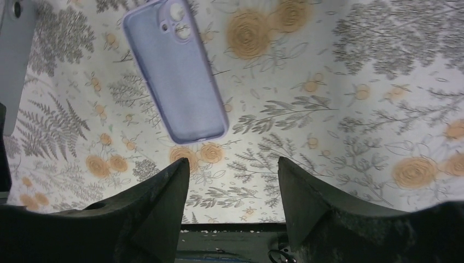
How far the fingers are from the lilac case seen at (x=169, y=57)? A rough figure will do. about 6 inches
